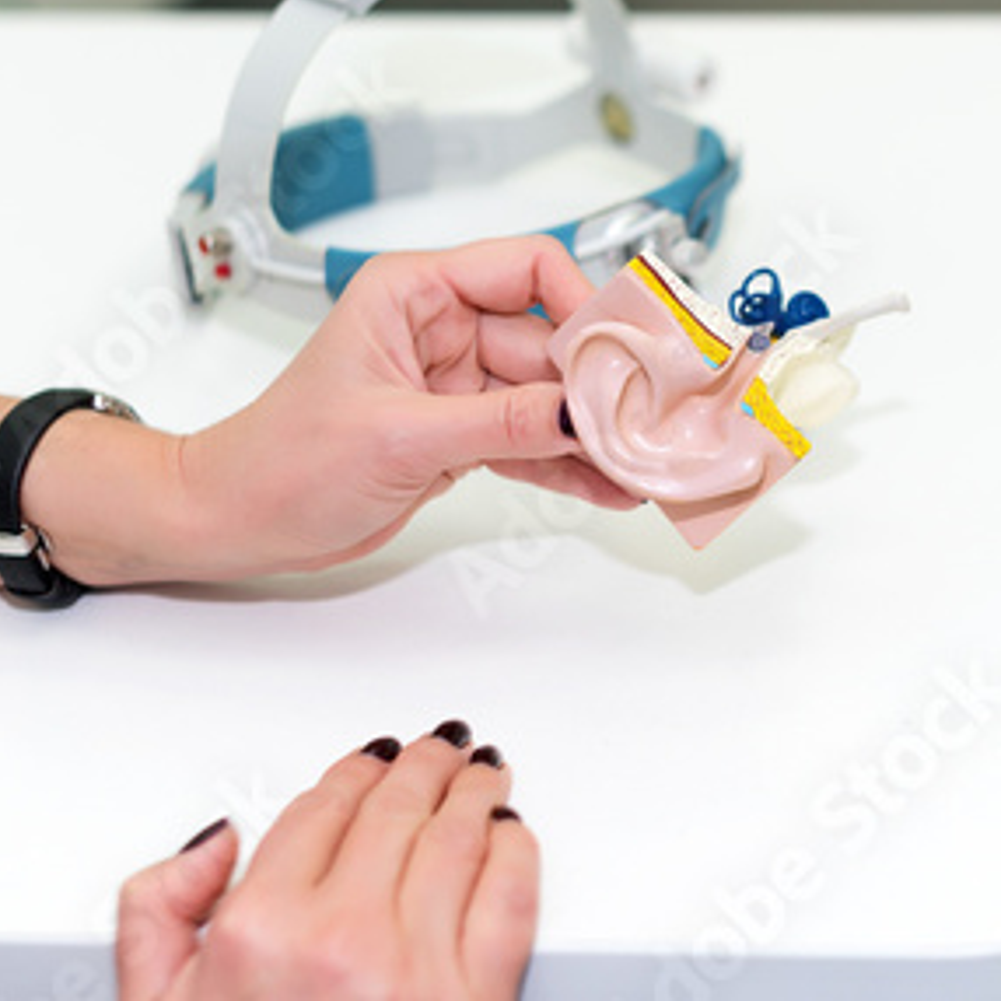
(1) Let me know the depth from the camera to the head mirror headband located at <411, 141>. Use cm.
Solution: Roughly 111.0 cm
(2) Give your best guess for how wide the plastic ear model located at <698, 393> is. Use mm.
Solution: Roughly 82 mm
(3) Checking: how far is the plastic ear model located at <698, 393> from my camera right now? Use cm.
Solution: Roughly 87.9 cm
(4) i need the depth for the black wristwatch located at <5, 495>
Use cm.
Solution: Roughly 91.8 cm
